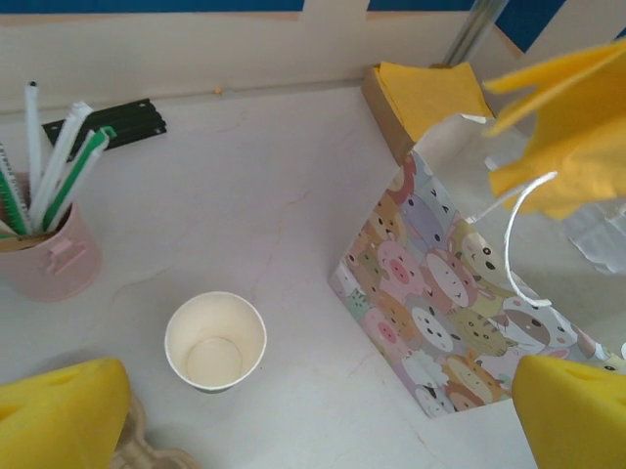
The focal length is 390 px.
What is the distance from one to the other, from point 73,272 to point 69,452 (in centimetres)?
38.7

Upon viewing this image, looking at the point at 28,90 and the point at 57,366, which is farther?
the point at 57,366

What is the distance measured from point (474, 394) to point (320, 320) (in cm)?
19.6

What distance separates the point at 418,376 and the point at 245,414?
0.196m

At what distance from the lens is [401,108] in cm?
67.3

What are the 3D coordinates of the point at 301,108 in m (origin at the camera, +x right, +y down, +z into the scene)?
(-0.021, -0.225, 0.690)

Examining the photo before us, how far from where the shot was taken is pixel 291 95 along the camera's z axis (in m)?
0.703

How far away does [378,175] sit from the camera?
64.9 cm

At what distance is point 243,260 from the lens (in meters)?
0.509

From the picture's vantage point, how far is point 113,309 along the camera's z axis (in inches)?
17.27

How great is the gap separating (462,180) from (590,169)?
0.626ft

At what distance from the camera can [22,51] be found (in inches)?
19.83

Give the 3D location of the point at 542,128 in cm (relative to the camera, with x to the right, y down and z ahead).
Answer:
(14.4, -6.7, 24.0)

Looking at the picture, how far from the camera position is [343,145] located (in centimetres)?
66.8

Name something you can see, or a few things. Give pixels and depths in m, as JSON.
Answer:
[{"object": "bag", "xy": [430, 313], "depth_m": 0.355}, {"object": "cup", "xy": [216, 342], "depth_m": 0.441}]

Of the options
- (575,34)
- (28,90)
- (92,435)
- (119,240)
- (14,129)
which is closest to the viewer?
(92,435)

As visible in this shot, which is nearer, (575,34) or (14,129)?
(14,129)

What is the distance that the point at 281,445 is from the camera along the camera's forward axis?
40.7 centimetres
